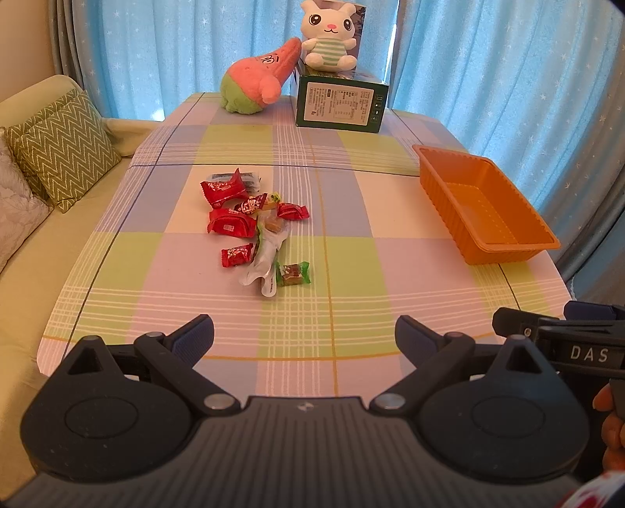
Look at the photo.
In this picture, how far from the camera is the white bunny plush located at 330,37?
about 51.3 cm

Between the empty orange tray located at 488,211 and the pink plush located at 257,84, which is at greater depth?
the pink plush

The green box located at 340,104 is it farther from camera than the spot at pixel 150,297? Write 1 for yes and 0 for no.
1

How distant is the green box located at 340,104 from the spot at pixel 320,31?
about 17.8 cm

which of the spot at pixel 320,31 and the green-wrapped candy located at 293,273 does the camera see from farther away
the spot at pixel 320,31

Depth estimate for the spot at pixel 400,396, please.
about 6.1 cm

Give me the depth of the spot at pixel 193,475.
about 3.7 cm

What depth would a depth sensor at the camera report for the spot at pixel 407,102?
about 88.1 cm

